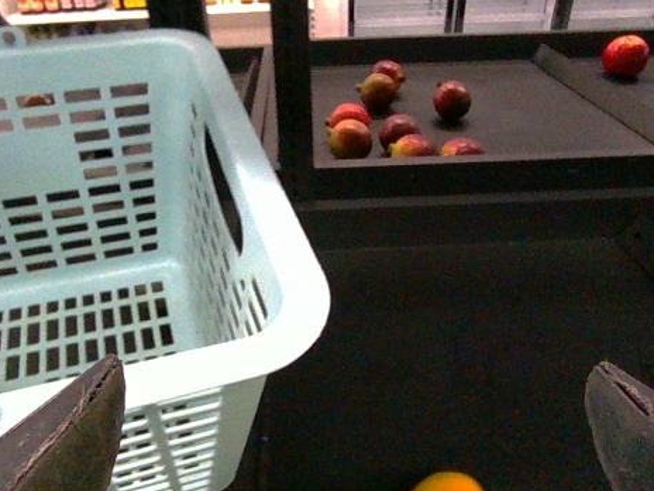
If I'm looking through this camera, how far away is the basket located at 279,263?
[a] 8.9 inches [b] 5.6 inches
a
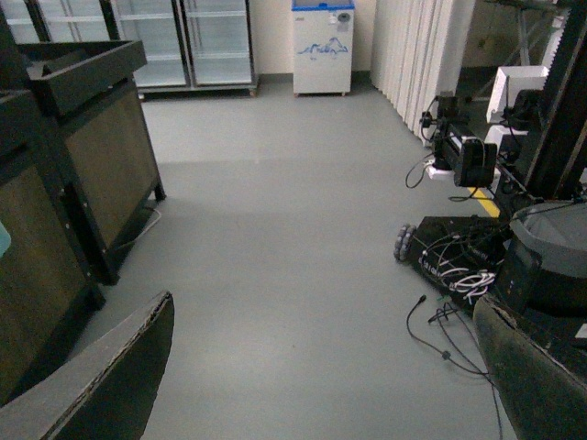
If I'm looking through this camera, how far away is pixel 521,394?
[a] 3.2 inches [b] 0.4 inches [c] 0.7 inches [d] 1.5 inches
a
